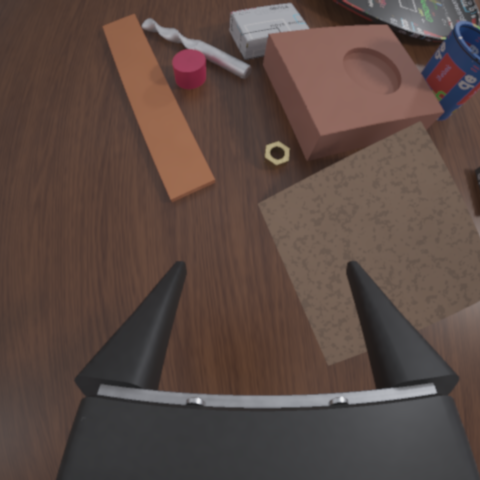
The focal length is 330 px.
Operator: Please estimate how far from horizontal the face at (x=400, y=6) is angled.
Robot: approx. 0°
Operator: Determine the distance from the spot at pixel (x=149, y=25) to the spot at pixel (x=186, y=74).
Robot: approx. 8.6 cm
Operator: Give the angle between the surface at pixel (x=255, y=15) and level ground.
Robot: approx. 0°
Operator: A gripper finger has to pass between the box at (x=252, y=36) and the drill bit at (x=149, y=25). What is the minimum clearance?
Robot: approx. 0.9 cm
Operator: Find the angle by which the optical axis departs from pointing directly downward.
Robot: approx. 13°
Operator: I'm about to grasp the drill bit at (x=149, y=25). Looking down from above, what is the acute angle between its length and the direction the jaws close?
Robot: approx. 33°
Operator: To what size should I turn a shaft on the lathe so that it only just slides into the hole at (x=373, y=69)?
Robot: approx. 4.8 cm
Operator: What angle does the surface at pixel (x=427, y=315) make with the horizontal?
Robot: approx. 29°
